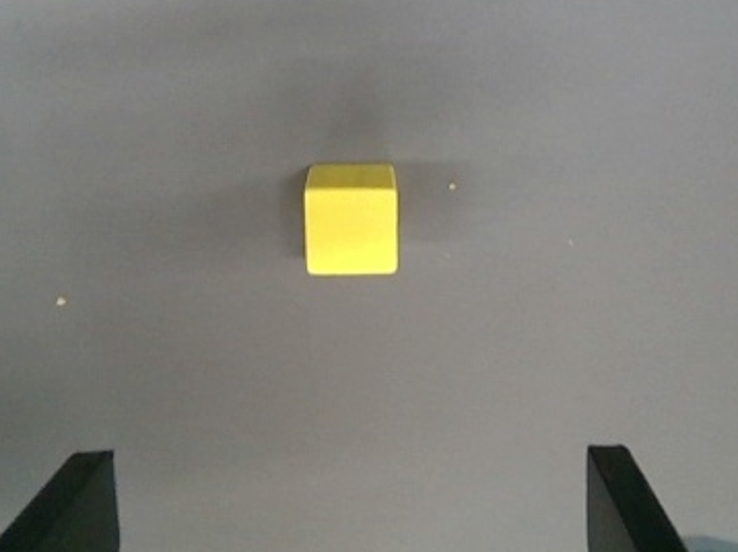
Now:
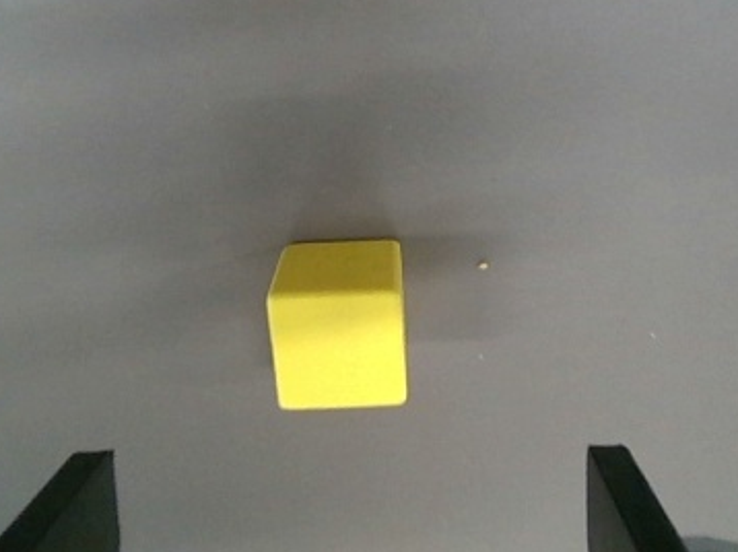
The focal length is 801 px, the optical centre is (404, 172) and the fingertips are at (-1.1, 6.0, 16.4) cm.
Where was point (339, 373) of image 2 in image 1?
[350, 247]
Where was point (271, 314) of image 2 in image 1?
[306, 201]
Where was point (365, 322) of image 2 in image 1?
[371, 210]
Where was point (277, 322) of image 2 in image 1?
[309, 208]
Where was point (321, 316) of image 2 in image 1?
[340, 205]
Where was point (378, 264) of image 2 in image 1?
[379, 175]
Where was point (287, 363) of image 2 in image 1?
[314, 237]
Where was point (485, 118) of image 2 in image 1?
[459, 79]
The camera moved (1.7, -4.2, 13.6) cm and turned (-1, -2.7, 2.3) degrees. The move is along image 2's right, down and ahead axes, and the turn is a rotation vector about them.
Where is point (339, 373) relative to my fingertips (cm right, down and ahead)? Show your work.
Match in image 1: (350, 247)
Lens distortion: small
Corrected for the turn = (350, 247) rotated by (1, 2.7, -2.3) degrees = (391, 234)
Shift in y = 234 − 373 = -139 px
Pixels from centre = 234 − 172 = 62 px
Depth = (focal length × move down − pixels from centre × move ahead) / shift = (801 × (-4.2) − 62 × 13.6) / (-139) = (-3364.2 − 843.2) / (-139) = -4207.4 / (-139) = 30.3 cm
Right of the camera = (x − centre x) × depth / focal length = (339 − 404) × 30.3 / 801 = -2.5 cm
Down from the camera = (y − centre y) × depth / focal length = (373 − 172) × 30.3 / 801 = 7.6 cm
From the fingertips = (right, down, depth) − fingertips = (-2.5, 7.6, 30.3) − (-1.1, 6.0, 16.4) = (-1.4, 1.6, 13.9) cm
Between the fingers? no
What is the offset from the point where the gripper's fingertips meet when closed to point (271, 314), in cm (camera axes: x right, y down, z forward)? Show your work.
Match in image 1: (306, 201)
Lens distortion: small
Corrected for the turn = (306, 201) rotated by (1, 2.7, -2.3) degrees = (345, 190)
Shift in y = 190 − 314 = -124 px
Pixels from centre = 190 − 172 = 18 px
Depth = (focal length × move down − pixels from centre × move ahead) / shift = (801 × (-4.2) − 18 × 13.6) / (-124) = (-3364.2 − 244.8) / (-124) = -3609 / (-124) = 29.1 cm
Right of the camera = (x − centre x) × depth / focal length = (271 − 404) × 29.1 / 801 = -4.8 cm
Down from the camera = (y − centre y) × depth / focal length = (314 − 172) × 29.1 / 801 = 5.2 cm
From the fingertips = (right, down, depth) − fingertips = (-4.8, 5.2, 29.1) − (-1.1, 6.0, 16.4) = (-3.7, -0.8, 12.7) cm
Between the fingers? no
